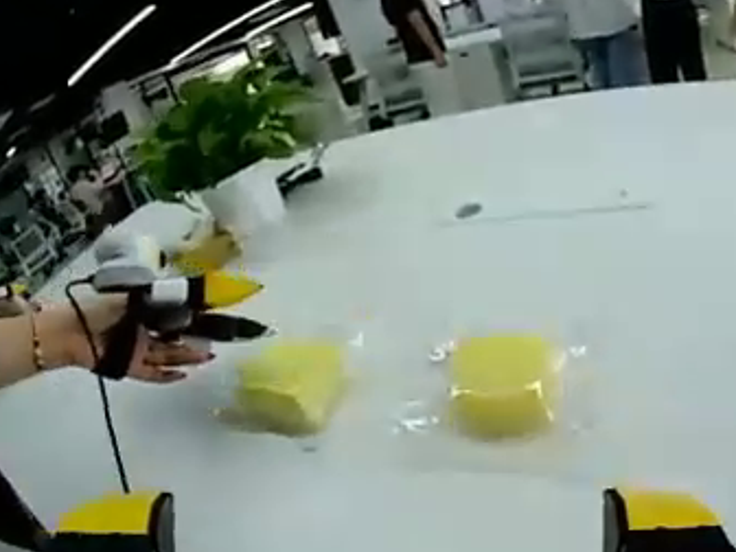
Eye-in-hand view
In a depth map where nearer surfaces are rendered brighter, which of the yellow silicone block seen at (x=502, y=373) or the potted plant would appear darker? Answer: the potted plant
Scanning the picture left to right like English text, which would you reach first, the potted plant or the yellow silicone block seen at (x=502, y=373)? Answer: the potted plant
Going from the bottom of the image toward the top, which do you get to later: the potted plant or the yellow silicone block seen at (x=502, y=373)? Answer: the potted plant
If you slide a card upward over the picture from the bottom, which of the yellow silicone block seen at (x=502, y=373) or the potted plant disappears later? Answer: the potted plant
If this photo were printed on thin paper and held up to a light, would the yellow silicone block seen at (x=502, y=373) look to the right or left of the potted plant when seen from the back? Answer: left
